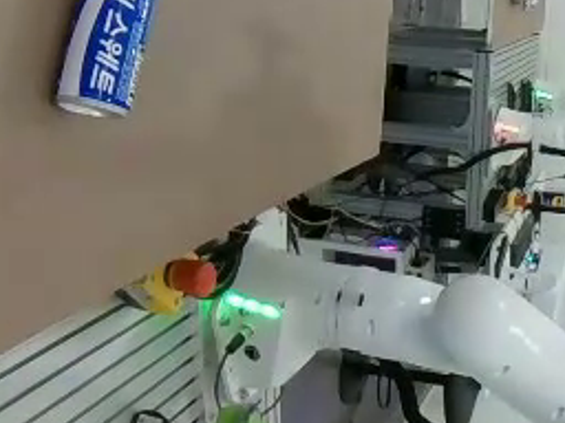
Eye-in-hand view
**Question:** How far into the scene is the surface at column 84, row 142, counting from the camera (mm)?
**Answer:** about 554 mm

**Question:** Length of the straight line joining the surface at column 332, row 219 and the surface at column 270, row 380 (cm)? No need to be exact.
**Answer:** about 206 cm

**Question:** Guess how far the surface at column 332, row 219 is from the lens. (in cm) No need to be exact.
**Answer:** about 308 cm

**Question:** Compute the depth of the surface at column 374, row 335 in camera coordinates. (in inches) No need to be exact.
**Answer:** about 37 in

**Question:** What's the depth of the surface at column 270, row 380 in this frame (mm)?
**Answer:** about 1046 mm

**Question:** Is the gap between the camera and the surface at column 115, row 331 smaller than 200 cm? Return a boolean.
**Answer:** true

